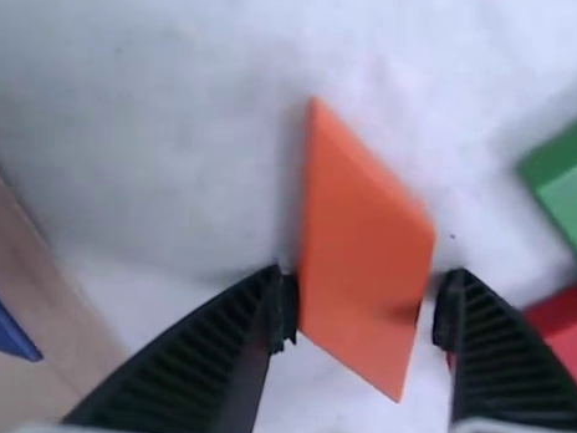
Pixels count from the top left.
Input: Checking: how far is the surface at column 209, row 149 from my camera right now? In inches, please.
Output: about 3.8 inches
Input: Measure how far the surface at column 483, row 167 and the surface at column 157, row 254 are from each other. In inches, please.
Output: about 2.5 inches
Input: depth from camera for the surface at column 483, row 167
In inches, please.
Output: about 3.8 inches
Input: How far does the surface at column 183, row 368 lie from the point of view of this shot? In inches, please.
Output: about 3.7 inches
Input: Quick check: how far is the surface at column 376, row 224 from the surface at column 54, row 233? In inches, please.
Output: about 2.4 inches
